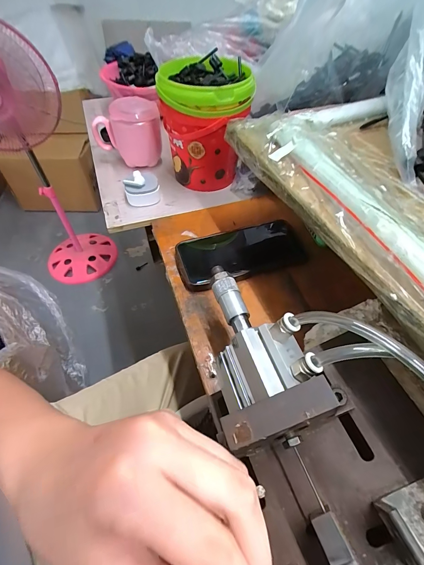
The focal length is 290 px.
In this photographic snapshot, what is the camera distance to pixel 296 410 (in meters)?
0.169

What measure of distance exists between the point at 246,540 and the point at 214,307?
0.235 metres

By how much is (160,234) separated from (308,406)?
30.3 cm

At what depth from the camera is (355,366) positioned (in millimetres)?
241

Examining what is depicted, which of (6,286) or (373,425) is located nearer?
(373,425)

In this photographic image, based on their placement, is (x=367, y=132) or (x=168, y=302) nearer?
(x=367, y=132)

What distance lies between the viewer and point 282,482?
8.32 inches

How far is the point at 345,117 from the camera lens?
31.8 cm

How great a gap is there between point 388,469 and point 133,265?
125.3 centimetres

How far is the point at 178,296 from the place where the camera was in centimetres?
34.6

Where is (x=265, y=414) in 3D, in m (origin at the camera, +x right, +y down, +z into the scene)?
(0.033, 0.080, 0.173)

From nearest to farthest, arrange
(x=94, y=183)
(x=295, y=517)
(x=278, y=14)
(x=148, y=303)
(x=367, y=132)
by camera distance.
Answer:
1. (x=295, y=517)
2. (x=367, y=132)
3. (x=278, y=14)
4. (x=148, y=303)
5. (x=94, y=183)

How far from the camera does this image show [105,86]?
47.15 inches

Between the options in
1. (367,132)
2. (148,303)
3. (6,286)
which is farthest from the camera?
(148,303)

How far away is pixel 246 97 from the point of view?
1.251 feet

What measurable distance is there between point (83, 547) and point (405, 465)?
20.2cm

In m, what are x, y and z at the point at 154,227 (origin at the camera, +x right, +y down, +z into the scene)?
(-0.084, -0.081, 0.419)

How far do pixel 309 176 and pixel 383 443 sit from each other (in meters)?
0.216

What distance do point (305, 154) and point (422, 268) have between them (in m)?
0.147

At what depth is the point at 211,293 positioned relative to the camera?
34.7 cm

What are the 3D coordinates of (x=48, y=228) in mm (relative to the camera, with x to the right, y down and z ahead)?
(-814, -270, 1420)

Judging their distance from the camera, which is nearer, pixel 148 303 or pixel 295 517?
pixel 295 517

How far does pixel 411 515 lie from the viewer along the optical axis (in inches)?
7.06
